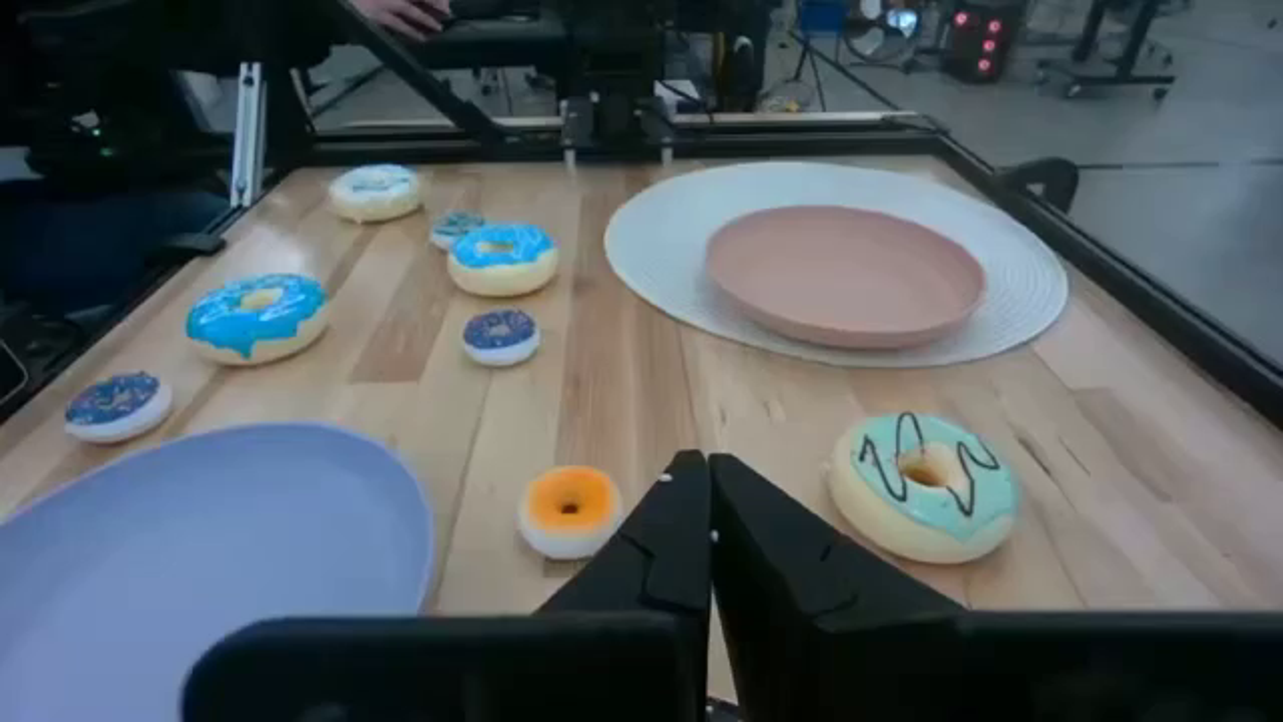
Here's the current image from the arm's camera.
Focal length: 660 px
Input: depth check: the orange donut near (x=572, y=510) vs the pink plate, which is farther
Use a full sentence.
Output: In this photo, of the orange donut near (x=572, y=510) and the pink plate, the more distant one is the pink plate.
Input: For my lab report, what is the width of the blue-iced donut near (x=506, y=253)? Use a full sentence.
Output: Measured across, the blue-iced donut near (x=506, y=253) comes to 0.077 meters.
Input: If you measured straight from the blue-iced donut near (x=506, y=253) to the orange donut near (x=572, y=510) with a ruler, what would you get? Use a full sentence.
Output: Going straight from the blue-iced donut near (x=506, y=253) to the orange donut near (x=572, y=510) covers 0.240 meters.
